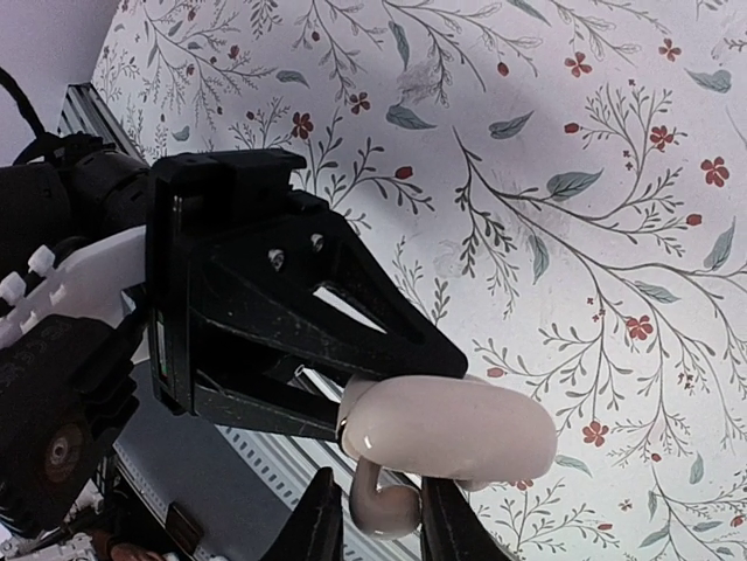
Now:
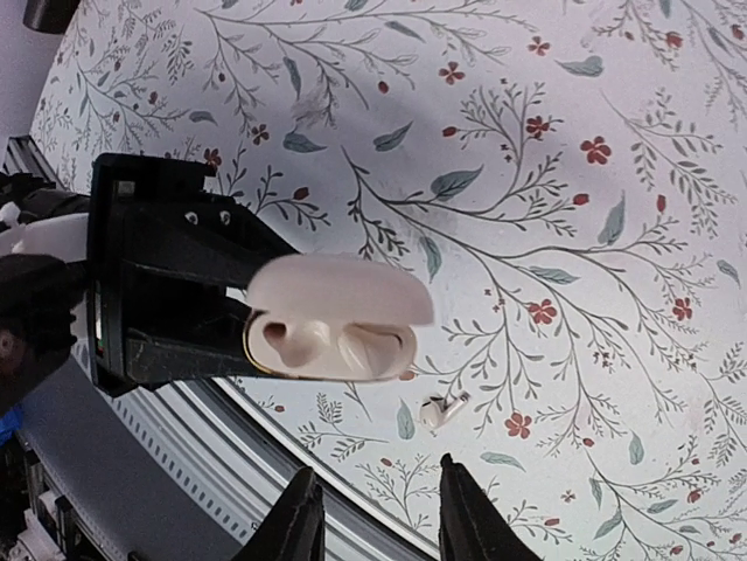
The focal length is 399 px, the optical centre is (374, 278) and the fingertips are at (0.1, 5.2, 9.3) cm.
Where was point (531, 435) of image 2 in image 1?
[605, 444]
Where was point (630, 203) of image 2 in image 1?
[739, 231]
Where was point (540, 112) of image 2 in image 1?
[666, 122]
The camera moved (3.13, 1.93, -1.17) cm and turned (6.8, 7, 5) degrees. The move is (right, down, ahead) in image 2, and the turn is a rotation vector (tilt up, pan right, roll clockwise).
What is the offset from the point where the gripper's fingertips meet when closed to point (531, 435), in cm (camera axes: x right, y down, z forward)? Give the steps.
Same point in image 1: (605, 444)
Lens distortion: too large to triangulate
Depth by eye ≈ 22.3 cm
Right of the camera ≈ 9.8 cm
Down from the camera ≈ 9.8 cm
From the fingertips = (right, down, depth) - fingertips = (9.8, 9.8, 22.3) - (0.1, 5.2, 9.3) = (9.7, 4.6, 13.0) cm
Between the fingers? no
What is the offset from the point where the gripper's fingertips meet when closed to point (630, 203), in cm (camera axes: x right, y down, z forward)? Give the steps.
Same point in image 1: (739, 231)
Lens distortion: too large to triangulate
Depth by eye ≈ 18.7 cm
Right of the camera ≈ 14.2 cm
Down from the camera ≈ -4.1 cm
From the fingertips = (right, down, depth) - fingertips = (14.2, -4.1, 18.7) - (0.1, 5.2, 9.3) = (14.1, -9.3, 9.4) cm
Between the fingers? no
